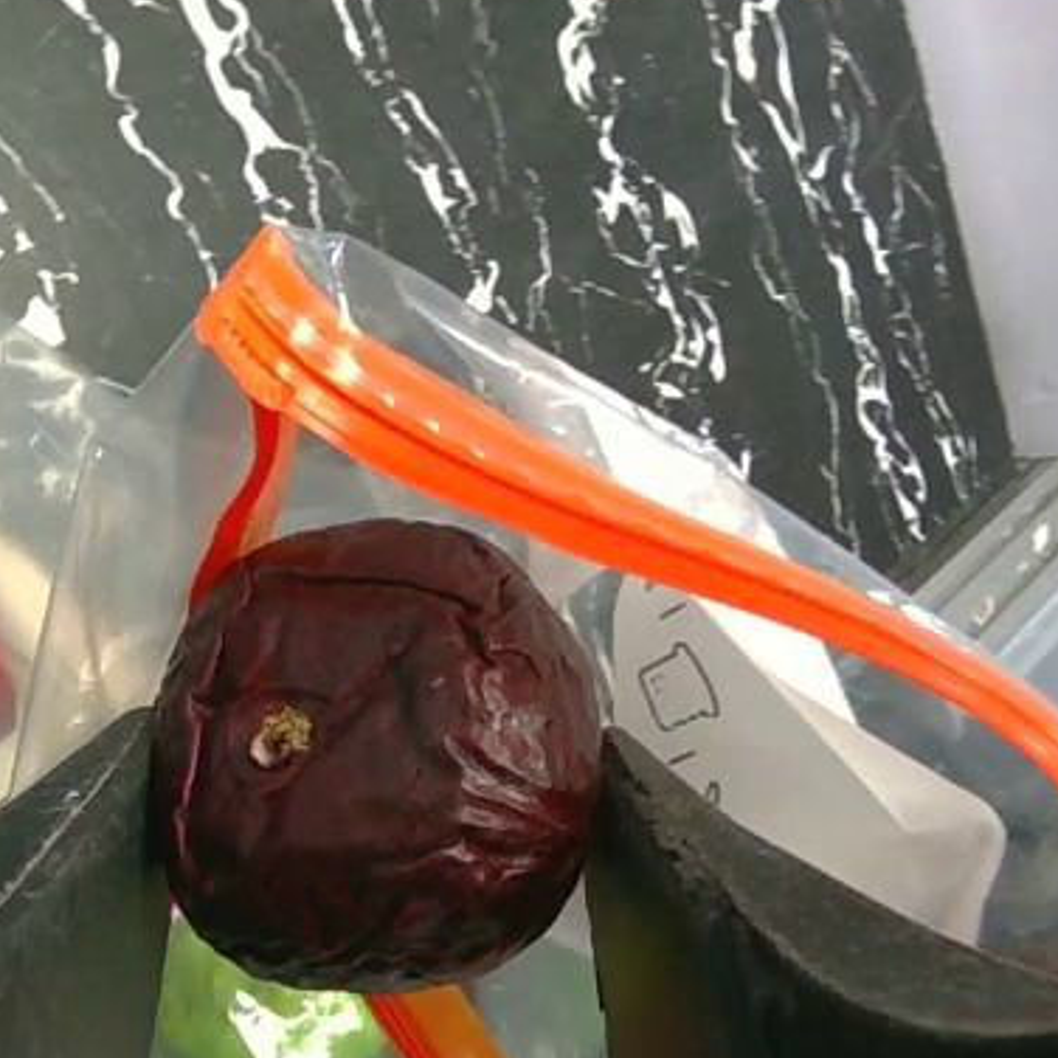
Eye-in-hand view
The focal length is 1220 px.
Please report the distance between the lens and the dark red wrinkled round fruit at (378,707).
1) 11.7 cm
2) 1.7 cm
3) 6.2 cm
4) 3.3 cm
1) 11.7 cm

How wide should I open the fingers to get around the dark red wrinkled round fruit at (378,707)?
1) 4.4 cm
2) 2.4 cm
1) 4.4 cm

